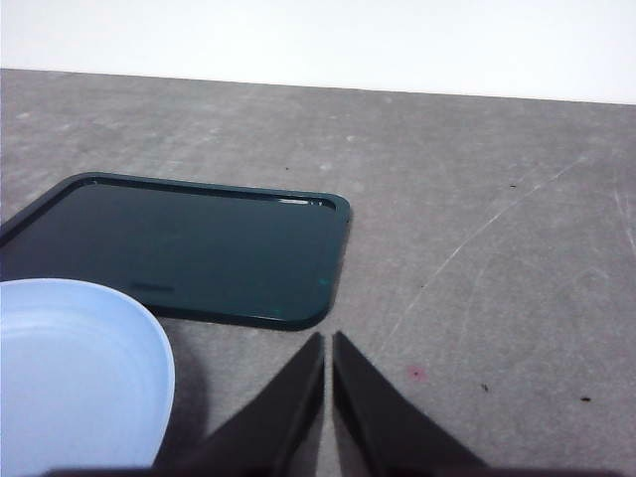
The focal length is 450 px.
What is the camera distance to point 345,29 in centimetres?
65.2

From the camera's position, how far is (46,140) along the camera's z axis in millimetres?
509

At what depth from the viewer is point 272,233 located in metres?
0.358

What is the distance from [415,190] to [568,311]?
0.588ft

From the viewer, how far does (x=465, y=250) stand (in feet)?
1.155

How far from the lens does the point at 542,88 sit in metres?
0.658

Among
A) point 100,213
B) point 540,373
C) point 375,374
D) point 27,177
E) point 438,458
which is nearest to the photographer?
point 438,458

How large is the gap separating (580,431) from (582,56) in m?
0.580

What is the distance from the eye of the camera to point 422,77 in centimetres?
67.3

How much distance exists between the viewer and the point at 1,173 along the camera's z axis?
44.1 centimetres

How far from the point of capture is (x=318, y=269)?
1.042 ft

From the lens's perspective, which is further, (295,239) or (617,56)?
(617,56)

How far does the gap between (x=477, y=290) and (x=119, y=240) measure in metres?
0.267

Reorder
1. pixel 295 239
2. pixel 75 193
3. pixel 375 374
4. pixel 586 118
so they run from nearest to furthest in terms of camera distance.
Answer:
pixel 375 374, pixel 295 239, pixel 75 193, pixel 586 118

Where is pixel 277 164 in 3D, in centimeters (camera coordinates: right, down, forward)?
(-5.1, -7.6, 47.0)

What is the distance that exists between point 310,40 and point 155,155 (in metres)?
0.318

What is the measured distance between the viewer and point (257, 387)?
24.6 cm

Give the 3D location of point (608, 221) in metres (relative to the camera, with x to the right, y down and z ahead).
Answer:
(0.244, -0.014, 0.391)

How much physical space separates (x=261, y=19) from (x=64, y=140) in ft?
1.076

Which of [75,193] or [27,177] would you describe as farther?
[27,177]

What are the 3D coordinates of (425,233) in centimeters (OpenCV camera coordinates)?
(8.2, -0.4, 37.1)

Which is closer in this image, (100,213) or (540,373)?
(540,373)

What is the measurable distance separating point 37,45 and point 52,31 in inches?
1.59
